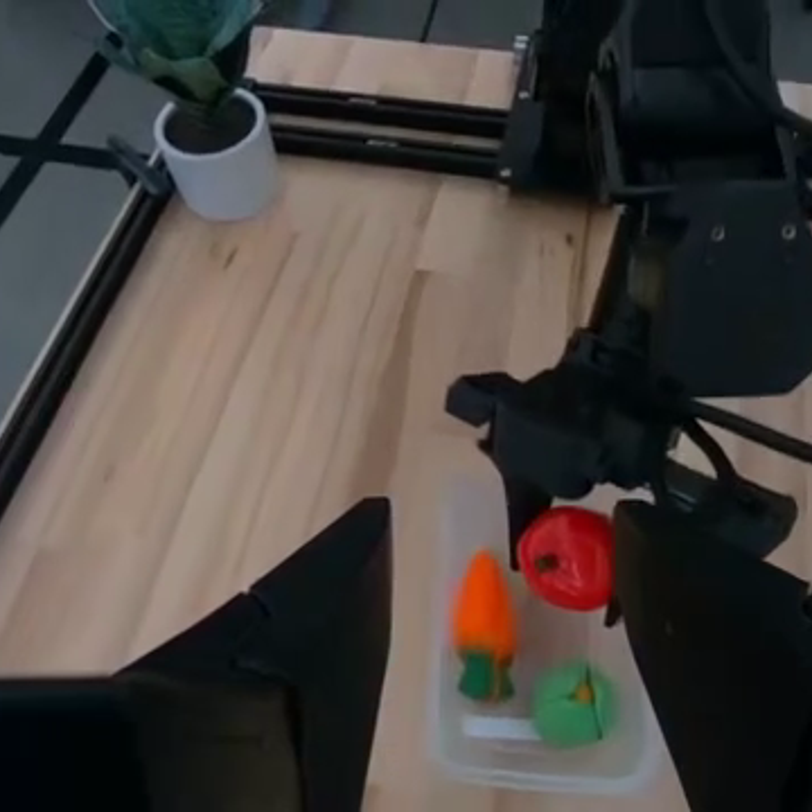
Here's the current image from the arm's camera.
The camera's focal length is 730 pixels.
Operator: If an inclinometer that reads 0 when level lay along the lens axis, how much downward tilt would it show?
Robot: ~61°
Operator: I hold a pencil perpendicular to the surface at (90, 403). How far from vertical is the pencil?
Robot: ~0°
